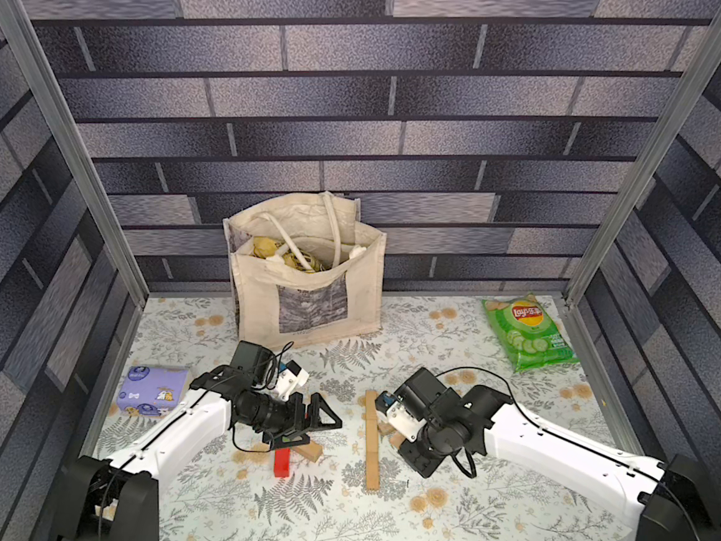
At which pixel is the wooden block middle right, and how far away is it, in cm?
(373, 459), 93.6 cm
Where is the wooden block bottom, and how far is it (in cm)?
(371, 435), 96.5 cm
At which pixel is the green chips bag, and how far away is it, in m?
(524, 328), 1.078 m
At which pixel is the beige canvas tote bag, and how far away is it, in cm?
(303, 264), 95.8 cm
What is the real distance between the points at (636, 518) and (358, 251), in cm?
62.1
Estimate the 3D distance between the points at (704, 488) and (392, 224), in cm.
81.9
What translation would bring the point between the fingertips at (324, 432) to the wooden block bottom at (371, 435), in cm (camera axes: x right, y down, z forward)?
9.7, 3.5, 13.2
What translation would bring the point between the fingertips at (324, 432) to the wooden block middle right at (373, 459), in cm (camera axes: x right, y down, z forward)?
9.8, 7.7, 10.3
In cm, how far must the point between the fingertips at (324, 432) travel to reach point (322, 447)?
13.1
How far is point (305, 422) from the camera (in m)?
0.745
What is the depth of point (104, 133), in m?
0.929
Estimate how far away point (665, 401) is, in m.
0.924
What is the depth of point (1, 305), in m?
0.751
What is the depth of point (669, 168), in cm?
91.9
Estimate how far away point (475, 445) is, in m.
0.592
